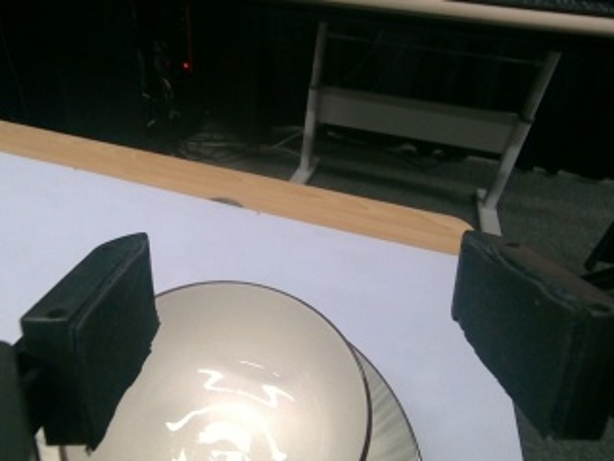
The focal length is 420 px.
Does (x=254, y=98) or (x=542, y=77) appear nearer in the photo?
(x=542, y=77)

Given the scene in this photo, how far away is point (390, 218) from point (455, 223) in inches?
2.63

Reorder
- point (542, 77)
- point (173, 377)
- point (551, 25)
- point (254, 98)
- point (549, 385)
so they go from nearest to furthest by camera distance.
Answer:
point (549, 385)
point (173, 377)
point (551, 25)
point (542, 77)
point (254, 98)

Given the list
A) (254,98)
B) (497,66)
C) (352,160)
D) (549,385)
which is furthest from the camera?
(352,160)

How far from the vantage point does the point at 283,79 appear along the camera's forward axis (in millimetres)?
1777

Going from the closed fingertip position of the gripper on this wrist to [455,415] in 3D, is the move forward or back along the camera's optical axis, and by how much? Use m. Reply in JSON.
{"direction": "forward", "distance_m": 0.132}

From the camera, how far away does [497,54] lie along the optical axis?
157.0 cm

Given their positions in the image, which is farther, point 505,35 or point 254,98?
point 254,98

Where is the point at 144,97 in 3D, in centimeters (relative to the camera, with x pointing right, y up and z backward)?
(-64.4, 52.9, -159.5)

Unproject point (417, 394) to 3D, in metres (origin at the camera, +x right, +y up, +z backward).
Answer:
(0.064, -0.097, -0.252)

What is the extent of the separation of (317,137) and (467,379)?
185.4 cm

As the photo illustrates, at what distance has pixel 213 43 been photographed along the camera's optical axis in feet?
5.752

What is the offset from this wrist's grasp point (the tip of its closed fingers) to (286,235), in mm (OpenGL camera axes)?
(-16, 4, -246)

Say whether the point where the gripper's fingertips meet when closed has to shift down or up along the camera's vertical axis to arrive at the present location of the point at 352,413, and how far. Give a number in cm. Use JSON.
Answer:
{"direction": "down", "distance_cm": 6.4}

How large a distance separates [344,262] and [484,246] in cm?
24.8

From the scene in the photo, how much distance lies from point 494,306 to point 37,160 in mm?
512

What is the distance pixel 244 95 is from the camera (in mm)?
1771

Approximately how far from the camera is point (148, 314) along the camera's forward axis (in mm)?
88

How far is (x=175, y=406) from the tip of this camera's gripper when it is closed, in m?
0.128

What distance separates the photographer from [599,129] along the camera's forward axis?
1686 mm

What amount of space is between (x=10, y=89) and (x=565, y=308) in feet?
5.426

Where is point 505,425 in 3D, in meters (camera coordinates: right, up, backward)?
(0.111, -0.110, -0.245)

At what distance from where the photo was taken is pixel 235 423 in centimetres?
20.0

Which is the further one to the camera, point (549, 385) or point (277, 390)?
point (277, 390)

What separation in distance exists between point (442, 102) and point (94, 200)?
164.3 centimetres

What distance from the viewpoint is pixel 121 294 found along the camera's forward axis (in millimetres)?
75

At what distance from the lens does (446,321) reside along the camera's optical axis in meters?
0.301
